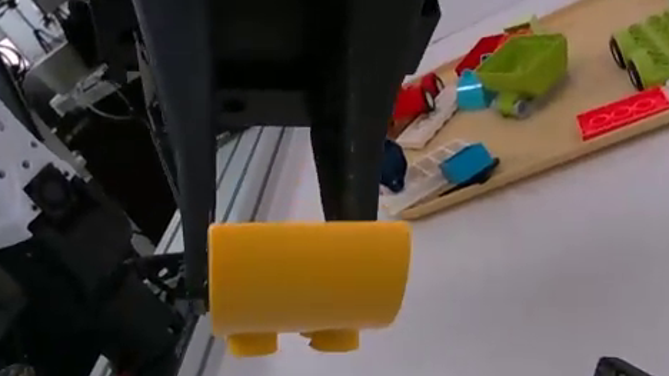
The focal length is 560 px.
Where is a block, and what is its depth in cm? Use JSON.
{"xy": [308, 276], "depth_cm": 8.7}
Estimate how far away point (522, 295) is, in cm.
36.9
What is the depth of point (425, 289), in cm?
42.3
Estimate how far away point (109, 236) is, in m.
0.423
